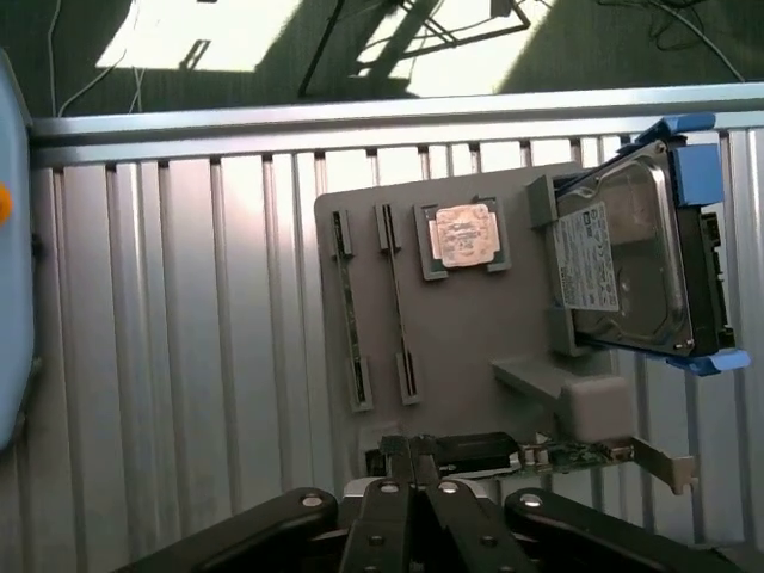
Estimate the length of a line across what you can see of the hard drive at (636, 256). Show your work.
Real size ≈ 10.1 cm
Edges: (623, 157), (650, 351)
Size in pixels = √((650 - 623)² + (351 - 157)²) = 196 px
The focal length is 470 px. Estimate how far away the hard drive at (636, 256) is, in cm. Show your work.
Distance from the camera = focal length × real size / size in pixels = 470 × 10.1 / 196 = 24.2 cm
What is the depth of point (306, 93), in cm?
117.6
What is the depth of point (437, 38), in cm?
119.1
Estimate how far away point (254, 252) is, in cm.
36.0
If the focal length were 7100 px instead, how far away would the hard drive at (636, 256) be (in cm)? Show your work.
Distance from the camera = focal length × real size / size in pixels = 7100 × 10.1 / 196 = 365.9 cm
